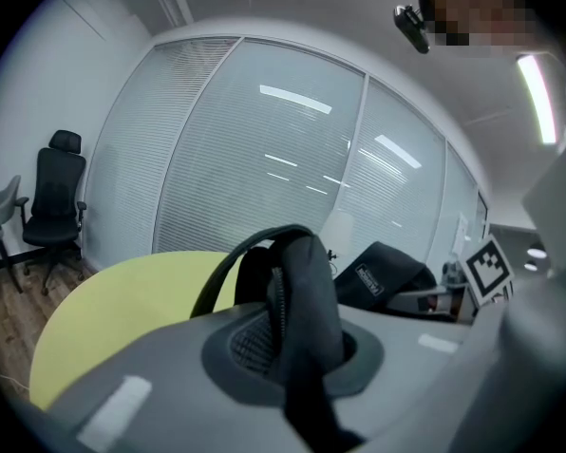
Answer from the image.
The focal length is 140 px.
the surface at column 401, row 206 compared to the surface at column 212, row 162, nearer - the surface at column 212, row 162
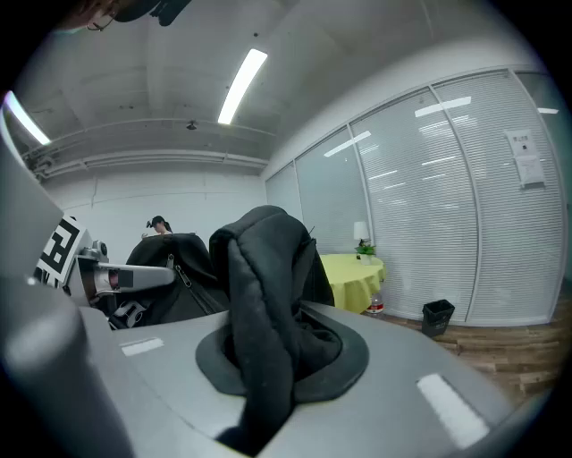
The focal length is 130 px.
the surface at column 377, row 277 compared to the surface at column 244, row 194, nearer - the surface at column 377, row 277
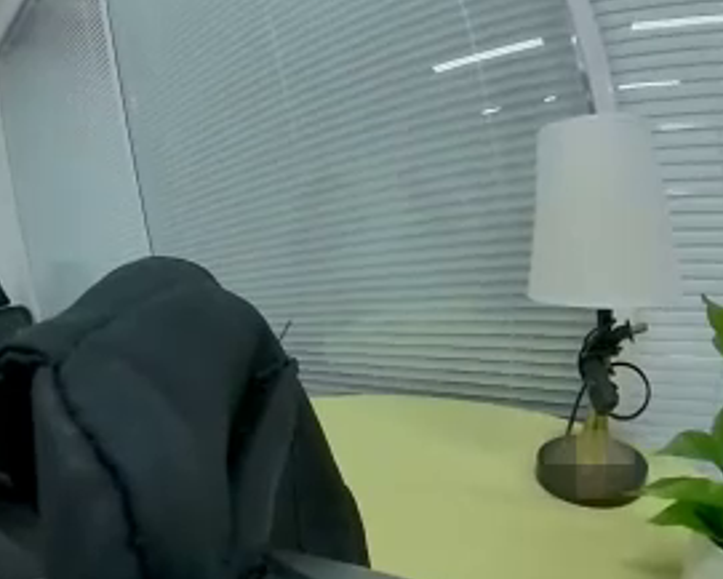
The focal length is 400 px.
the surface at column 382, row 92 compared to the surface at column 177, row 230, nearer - the surface at column 382, row 92
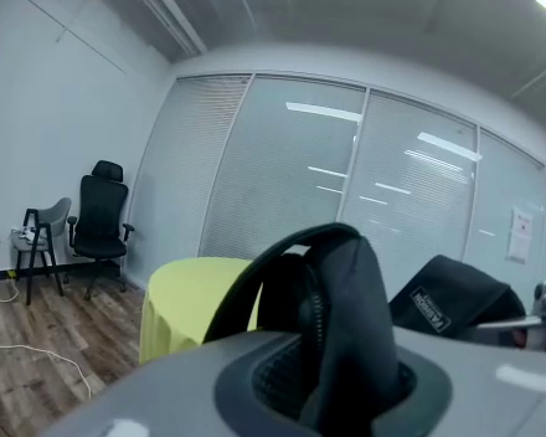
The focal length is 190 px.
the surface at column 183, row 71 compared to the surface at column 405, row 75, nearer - the surface at column 405, row 75
